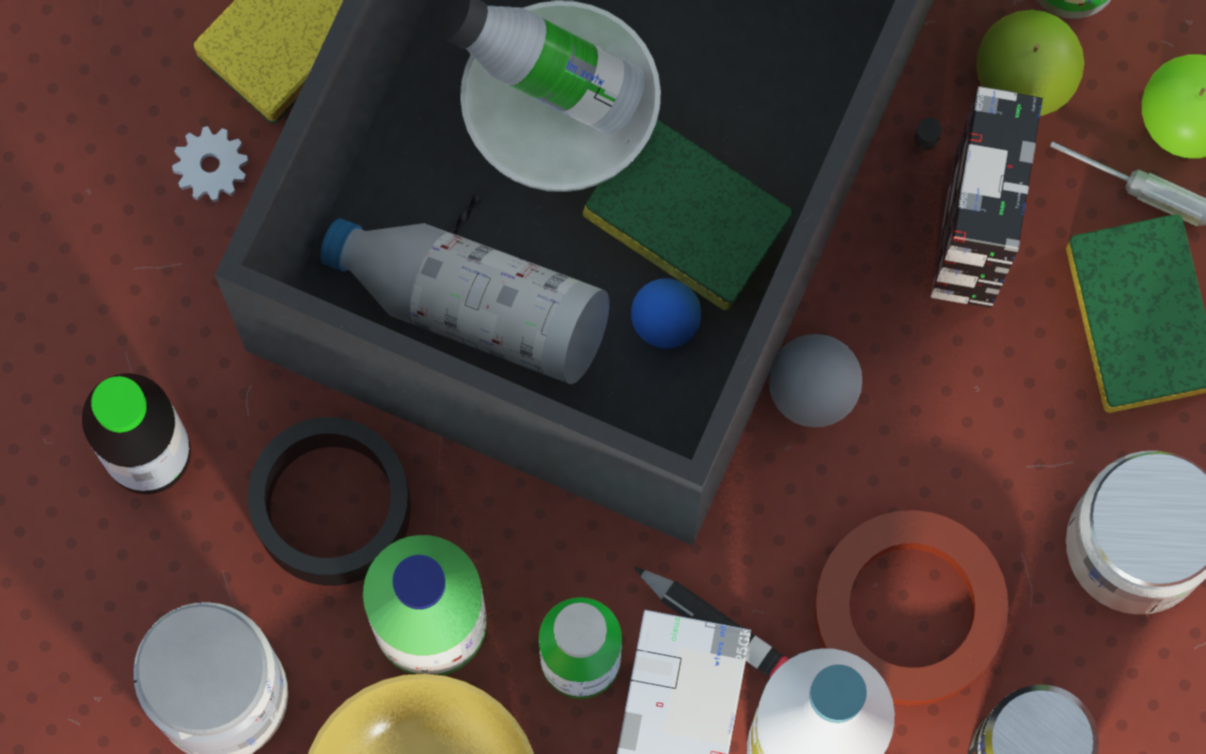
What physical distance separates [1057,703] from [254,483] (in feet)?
1.631

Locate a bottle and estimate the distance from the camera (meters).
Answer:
(425, 605), 2.370 meters

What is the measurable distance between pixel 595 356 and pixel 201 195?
265 millimetres

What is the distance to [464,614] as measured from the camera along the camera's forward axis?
2.412 m

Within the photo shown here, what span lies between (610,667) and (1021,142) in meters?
0.389

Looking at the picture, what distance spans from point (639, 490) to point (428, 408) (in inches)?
5.54

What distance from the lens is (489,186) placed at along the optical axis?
101.99 inches

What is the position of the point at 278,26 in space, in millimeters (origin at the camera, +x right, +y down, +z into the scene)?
(-201, -216, 2585)

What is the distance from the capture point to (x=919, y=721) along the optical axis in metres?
2.531

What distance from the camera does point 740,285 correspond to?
2.525 meters

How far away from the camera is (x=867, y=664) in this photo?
7.700 ft

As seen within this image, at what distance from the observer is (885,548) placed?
2.527 meters

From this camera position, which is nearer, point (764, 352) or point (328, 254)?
point (764, 352)

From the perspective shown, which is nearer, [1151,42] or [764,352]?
[764,352]

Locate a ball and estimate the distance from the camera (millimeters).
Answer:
(815, 380), 2514 millimeters

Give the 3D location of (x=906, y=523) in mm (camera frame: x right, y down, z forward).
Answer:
(184, 89, 2530)

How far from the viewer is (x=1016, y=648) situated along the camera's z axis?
2.540m

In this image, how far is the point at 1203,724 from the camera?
2.532 m
